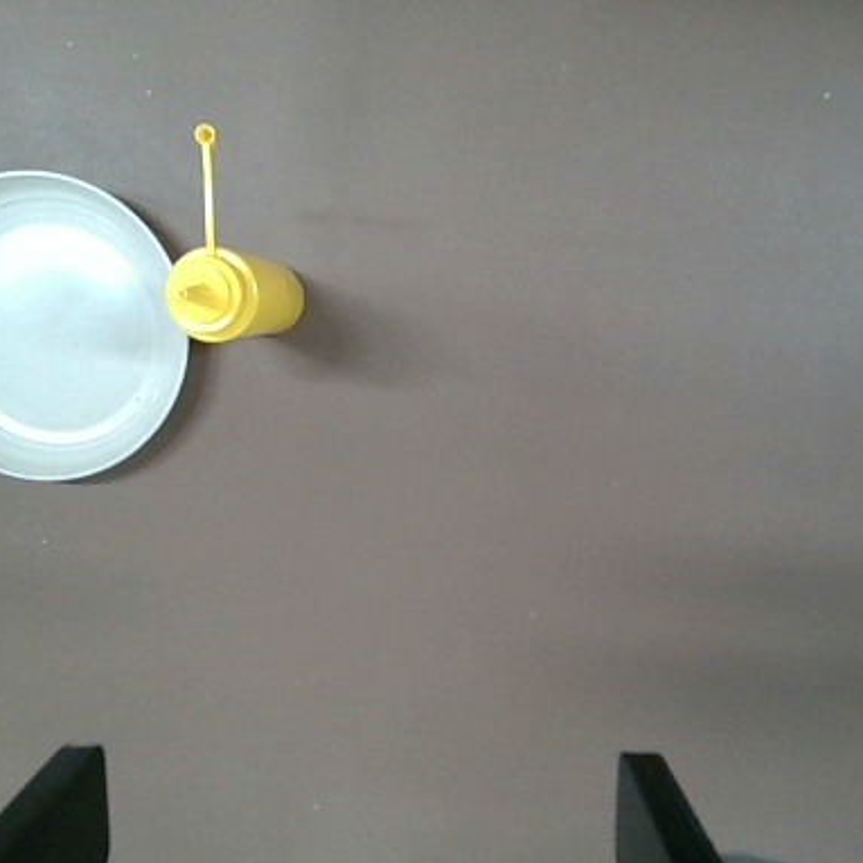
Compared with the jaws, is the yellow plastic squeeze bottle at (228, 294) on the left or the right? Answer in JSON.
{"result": "left"}
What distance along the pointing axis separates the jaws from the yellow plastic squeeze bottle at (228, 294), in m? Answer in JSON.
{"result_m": 0.284}
